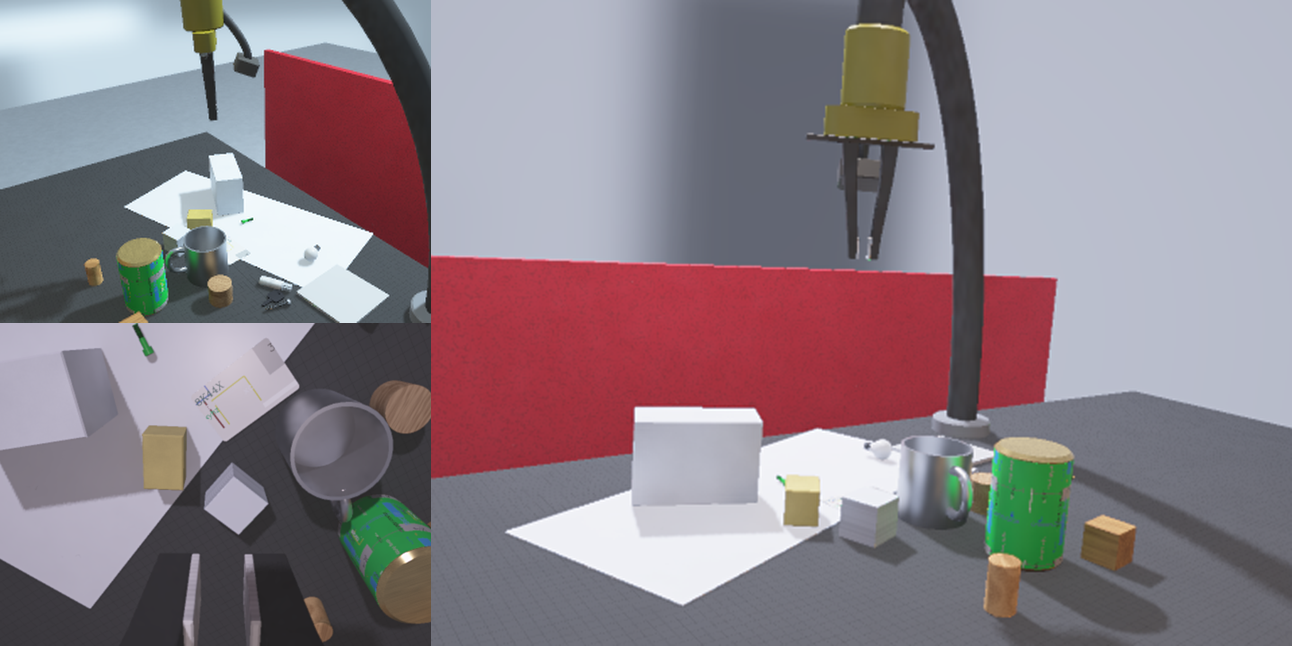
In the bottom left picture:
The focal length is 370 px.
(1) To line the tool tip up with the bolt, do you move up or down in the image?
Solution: Up, in its own frame.
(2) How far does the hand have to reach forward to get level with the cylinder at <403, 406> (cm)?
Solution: 23.8cm more.
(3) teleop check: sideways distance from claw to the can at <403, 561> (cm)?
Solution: Something like 13.8cm to the right.
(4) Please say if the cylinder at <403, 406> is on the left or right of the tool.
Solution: Going by the photo, right.
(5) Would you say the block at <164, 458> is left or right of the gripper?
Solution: left
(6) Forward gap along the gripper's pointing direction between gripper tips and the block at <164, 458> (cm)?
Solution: Close to 22.9cm.
